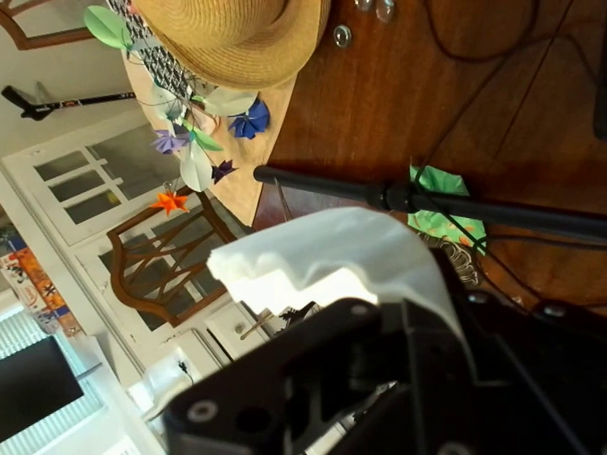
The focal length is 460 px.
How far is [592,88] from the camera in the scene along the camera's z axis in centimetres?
30.2

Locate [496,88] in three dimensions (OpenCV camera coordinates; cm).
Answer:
(15.3, -11.1, 35.7)

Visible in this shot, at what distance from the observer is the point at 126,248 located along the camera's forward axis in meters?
1.839

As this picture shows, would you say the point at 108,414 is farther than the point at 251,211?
Yes

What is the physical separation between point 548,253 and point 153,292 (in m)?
1.585

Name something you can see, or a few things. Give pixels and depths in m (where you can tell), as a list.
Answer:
- straw hat (243,48)
- white pleated paper (334,247)
- dark screen (16,398): 1.646 m
- wooden table (366,114): 0.490 m
- black pole (537,217): 0.327 m

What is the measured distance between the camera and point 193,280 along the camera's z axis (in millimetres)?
1768

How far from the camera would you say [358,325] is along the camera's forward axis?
113mm

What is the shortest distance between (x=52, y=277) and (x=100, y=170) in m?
0.522

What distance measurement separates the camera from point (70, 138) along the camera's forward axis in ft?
7.155

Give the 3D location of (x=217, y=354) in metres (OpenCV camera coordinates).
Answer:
(-0.310, 0.464, 1.724)

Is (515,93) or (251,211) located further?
(251,211)

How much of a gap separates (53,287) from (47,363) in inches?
12.44

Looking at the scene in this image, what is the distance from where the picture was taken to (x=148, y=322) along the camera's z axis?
5.809 feet

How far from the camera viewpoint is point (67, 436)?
1.861 meters

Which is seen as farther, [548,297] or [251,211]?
[251,211]

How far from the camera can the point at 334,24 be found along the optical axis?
1.516 feet

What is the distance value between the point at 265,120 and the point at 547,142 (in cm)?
37.7
